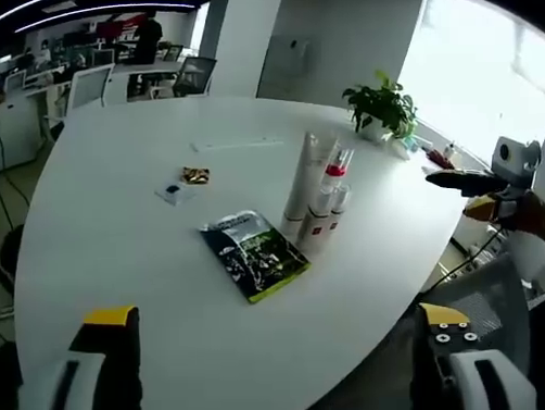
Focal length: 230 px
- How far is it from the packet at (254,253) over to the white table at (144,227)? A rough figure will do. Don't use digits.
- one hundred eighty-nine millimetres
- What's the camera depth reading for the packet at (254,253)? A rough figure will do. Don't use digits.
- three hundred forty-nine millimetres
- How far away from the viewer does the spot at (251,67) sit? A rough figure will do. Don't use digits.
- two thousand seven hundred ten millimetres
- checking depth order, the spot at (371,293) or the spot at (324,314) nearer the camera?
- the spot at (324,314)
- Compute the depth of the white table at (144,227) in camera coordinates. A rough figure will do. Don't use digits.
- three hundred thirty-eight millimetres
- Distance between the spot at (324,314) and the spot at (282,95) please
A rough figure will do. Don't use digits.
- three thousand six hundred ten millimetres
